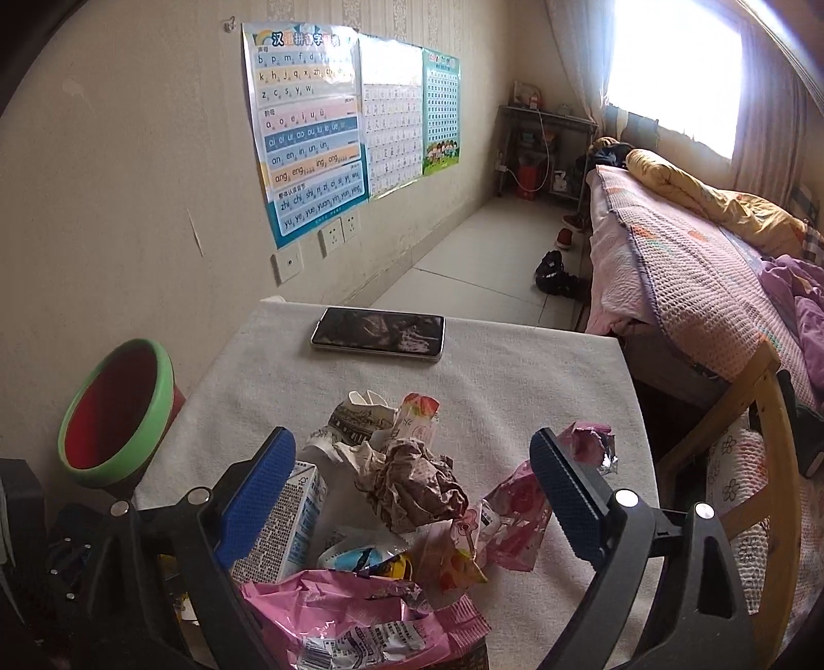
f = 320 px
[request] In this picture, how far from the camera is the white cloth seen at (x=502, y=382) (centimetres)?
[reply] 34.0 centimetres
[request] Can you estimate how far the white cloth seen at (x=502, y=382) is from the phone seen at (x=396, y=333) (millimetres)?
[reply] 140 millimetres
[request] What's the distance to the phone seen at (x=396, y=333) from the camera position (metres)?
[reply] 0.387 metres
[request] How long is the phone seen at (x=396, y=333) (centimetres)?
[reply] 16.1 centimetres
